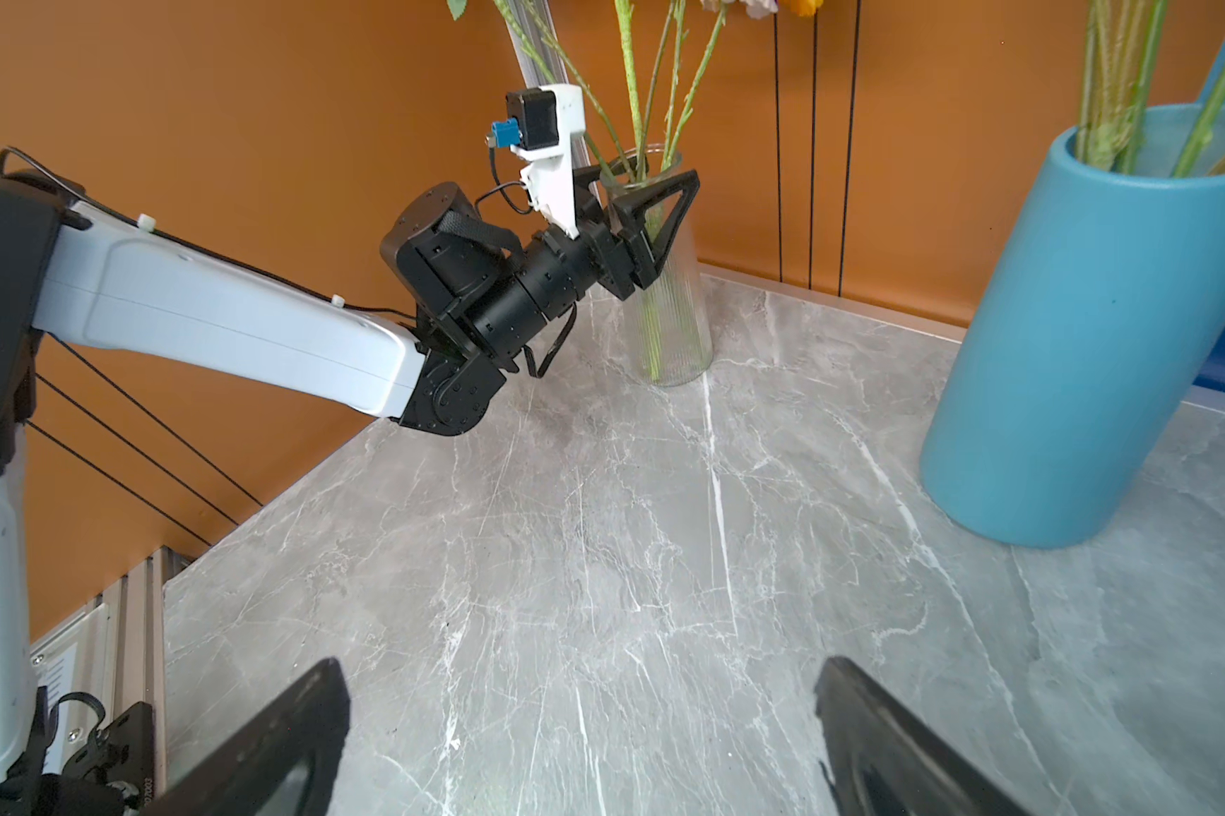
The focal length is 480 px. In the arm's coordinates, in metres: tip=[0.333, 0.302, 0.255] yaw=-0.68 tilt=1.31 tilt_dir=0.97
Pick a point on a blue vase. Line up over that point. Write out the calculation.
Blue vase: at (1093, 331)
Going straight down, the gripper lands: below the picture
Error right in the picture ~ 0.213 m
Error up in the picture ~ 0.136 m
Picture right, in the arm's axes = (cos(yaw), sin(yaw)) = (cos(-0.68), sin(-0.68)) = (0.778, -0.629)
Picture up, in the arm's axes = (-sin(yaw), cos(yaw)) = (0.629, 0.778)
Move = error right * picture right + error up * picture up = 0.213 * (0.778, -0.629) + 0.136 * (0.629, 0.778) = (0.251, -0.028) m
Goal = tip + move = (0.333, 0.302) + (0.251, -0.028) = (0.584, 0.274) m
Distance to move = sqrt(0.251**2 + (-0.028)**2) = 0.253 m
Lined up to begin with (within 0.02 m)? 0.253 >= 0.02, so no
